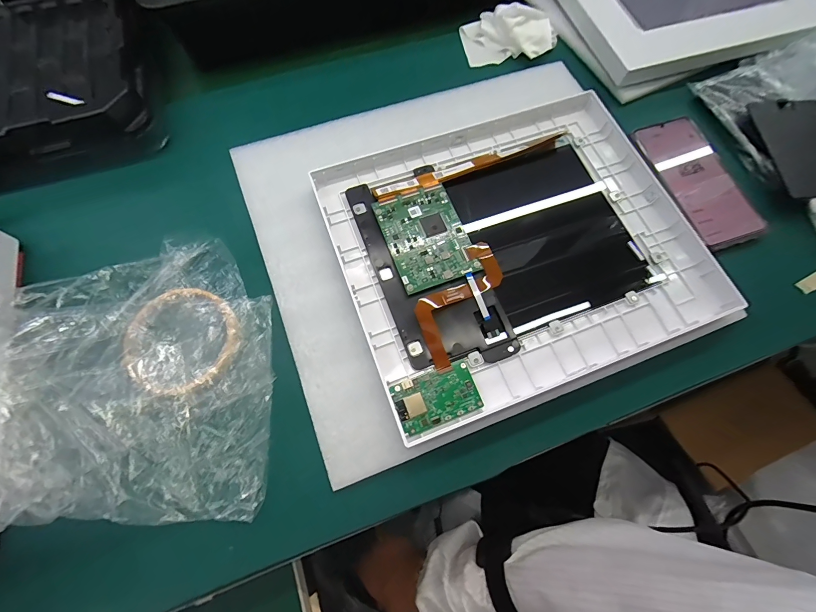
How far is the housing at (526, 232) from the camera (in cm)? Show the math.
Edge pixels: (363, 334), (678, 205)
Physical size ~ 30.3 cm
Size in pixels = sqrt((678 - 363)**2 + (334 - 205)**2) = 340 px
Focal length ~ 360 px
Depth = focal length * physical size / size in pixels = 360 * 30.3 / 340 = 32.1 cm
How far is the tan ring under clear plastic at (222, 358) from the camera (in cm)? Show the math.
Edge pixels: (122, 342), (241, 342)
Physical size ~ 9.5 cm
Size in pixels = 241 - 122 = 119 px
Depth = focal length * physical size / size in pixels = 360 * 9.5 / 119 = 28.7 cm
